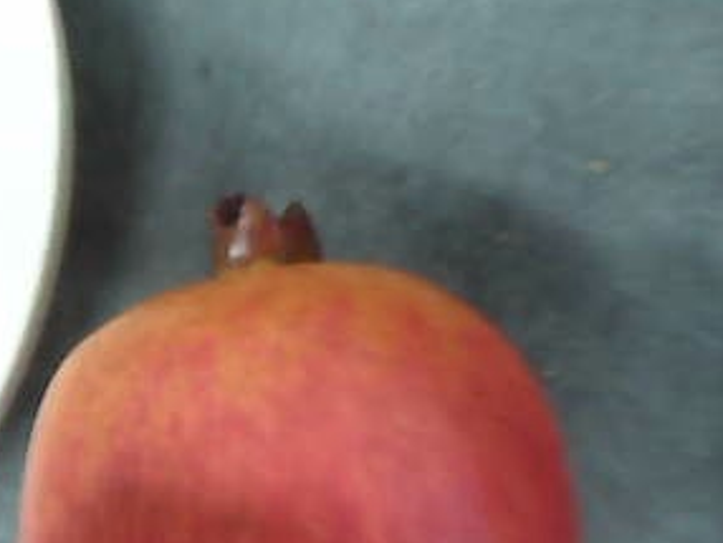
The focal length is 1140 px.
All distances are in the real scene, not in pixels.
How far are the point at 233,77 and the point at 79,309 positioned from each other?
5.2 cm

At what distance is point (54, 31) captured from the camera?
193mm

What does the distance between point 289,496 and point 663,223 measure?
0.294 ft

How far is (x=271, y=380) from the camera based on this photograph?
0.434ft

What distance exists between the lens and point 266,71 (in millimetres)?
207

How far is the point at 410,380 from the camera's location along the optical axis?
0.450 feet

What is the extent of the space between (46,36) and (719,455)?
13.1 cm

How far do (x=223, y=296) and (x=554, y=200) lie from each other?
0.072 meters

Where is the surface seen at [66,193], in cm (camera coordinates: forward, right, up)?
(19.6, -5.1, 1.3)

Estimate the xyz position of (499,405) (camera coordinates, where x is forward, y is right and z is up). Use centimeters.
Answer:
(14.4, 1.7, -1.7)

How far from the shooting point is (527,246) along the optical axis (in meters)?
0.193

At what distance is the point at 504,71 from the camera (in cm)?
19.6

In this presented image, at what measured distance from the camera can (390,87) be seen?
0.201 m

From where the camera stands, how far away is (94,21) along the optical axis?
0.217 meters

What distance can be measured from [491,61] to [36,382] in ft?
0.336

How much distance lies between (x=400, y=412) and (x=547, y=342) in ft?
0.204

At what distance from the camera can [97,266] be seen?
212 mm

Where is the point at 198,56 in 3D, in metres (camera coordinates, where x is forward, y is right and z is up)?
(0.211, -0.030, 0.040)
